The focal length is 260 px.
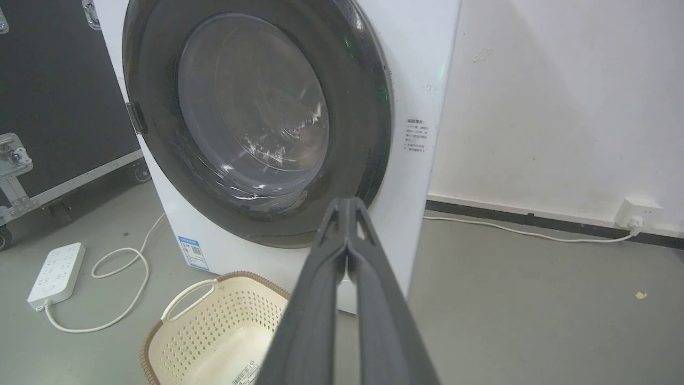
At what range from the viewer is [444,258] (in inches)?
31.80

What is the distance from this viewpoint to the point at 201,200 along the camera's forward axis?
53.3 centimetres

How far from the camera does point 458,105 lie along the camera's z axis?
82.3cm

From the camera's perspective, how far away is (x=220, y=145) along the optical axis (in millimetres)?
541

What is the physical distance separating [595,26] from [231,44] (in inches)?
34.58

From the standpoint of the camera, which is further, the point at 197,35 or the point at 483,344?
the point at 483,344

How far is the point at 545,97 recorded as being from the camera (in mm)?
735

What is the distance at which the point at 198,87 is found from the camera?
0.48 m

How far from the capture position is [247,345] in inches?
22.81

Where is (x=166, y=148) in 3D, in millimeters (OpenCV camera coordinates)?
(-341, -82, 505)

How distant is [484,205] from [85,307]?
126.4 centimetres

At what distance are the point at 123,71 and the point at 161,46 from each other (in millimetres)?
98

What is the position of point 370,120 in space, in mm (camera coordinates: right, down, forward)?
(37, -90, 331)

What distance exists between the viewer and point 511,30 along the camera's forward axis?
691mm

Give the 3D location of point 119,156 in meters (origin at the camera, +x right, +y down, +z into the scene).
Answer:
(-0.950, -0.146, 1.092)

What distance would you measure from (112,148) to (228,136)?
0.90 m

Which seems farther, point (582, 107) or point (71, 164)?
point (71, 164)

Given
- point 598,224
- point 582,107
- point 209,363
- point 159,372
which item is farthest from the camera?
point 598,224

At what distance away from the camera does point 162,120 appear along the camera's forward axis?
19.09 inches

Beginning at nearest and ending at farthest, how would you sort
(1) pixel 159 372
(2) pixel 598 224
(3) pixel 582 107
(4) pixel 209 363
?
1. (1) pixel 159 372
2. (4) pixel 209 363
3. (3) pixel 582 107
4. (2) pixel 598 224

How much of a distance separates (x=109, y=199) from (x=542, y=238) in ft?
5.79

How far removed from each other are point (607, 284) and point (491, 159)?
0.48 metres

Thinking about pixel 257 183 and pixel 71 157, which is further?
pixel 71 157
